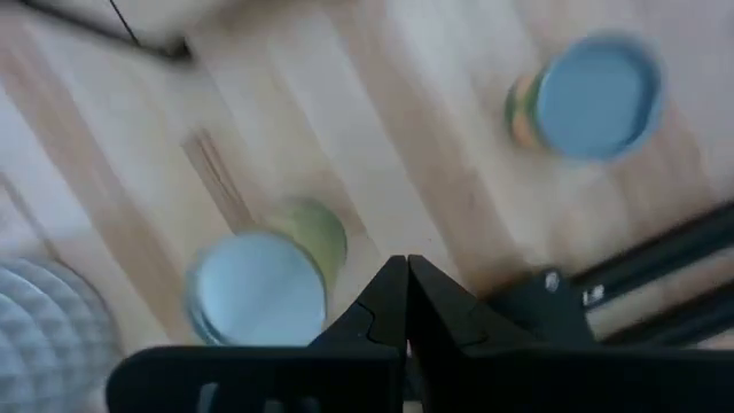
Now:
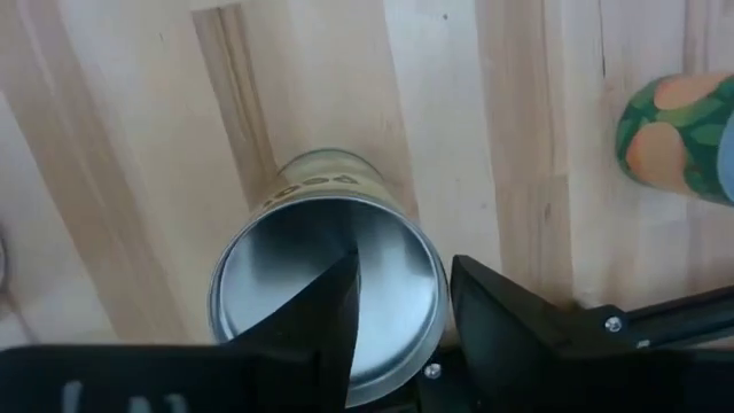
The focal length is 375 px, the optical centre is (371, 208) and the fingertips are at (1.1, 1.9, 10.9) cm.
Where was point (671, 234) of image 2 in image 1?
[597, 191]
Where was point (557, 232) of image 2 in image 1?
[487, 217]
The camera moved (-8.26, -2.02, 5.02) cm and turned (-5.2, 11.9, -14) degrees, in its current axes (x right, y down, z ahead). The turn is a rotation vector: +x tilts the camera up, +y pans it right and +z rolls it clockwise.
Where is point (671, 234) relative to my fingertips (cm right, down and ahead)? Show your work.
Match in image 1: (597, 191)
Lens distortion: small
With the camera's turn undone = (597, 191) rotated by (5.2, -11.9, 14) degrees = (504, 201)
Disparity in x = 504 - 671 = -167 px
Pixels from centre = 504 - 371 = 133 px
Depth = (focal length · move right - pixels from centre · move ahead) / disparity = (375 · (-8.26) - 133 · 5.02) / (-167) = (-3097.5 - 667.66) / (-167) = -3765.16 / (-167) = 22.5 cm
Right of the camera ≈ 18.2 cm
Down from the camera ≈ 1.6 cm
Offset = (right, down, depth) - fingertips = (18.2, 1.6, 22.5) - (1.1, 1.9, 10.9) = (17.1, -0.3, 11.6) cm
Between the fingers? no
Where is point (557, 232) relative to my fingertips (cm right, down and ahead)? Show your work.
Match in image 1: (487, 217)
Lens distortion: small
With the camera's turn undone = (487, 217) rotated by (5.2, -11.9, 14) degrees = (405, 201)
Disparity in x = 405 - 557 = -152 px
Pixels from centre = 405 - 371 = 34 px
Depth = (focal length · move right - pixels from centre · move ahead) / disparity = (375 · (-8.26) - 34 · 5.02) / (-152) = (-3097.5 - 170.68) / (-152) = -3268.18 / (-152) = 21.5 cm
Right of the camera = (x - centre x) · depth / focal length = (557 - 371) · 21.5 / 375 = 10.7 cm
Down from the camera = (y - centre y) · depth / focal length = (232 - 208) · 21.5 / 375 = 1.4 cm
Offset = (right, down, depth) - fingertips = (10.7, 1.4, 21.5) - (1.1, 1.9, 10.9) = (9.6, -0.5, 10.6) cm
Between the fingers? no
